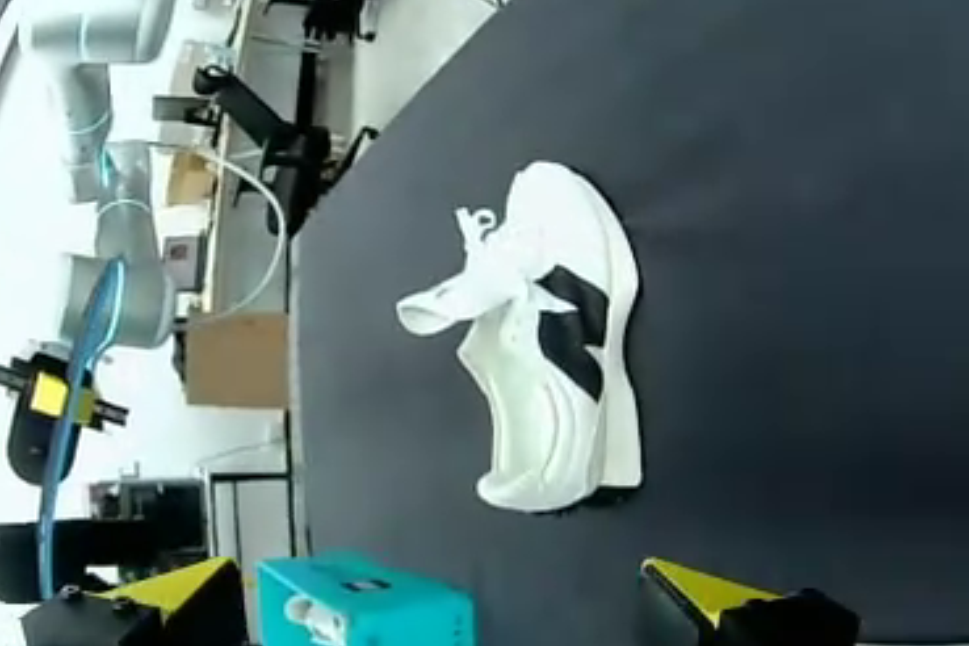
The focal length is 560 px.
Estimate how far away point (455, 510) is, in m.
0.622
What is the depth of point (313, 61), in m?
3.937
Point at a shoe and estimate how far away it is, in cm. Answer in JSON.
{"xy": [542, 292], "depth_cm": 40.4}
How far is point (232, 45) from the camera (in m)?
3.424
